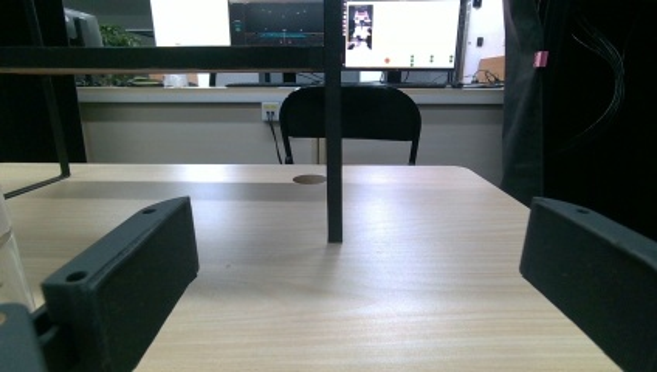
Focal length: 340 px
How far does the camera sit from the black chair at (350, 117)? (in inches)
39.2 in.
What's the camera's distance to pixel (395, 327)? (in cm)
18.7 cm.
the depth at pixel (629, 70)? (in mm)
1053 mm.
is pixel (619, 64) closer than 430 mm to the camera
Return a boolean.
False
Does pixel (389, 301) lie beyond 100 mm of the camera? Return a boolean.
True
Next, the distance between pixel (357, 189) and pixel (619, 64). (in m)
1.161 m.
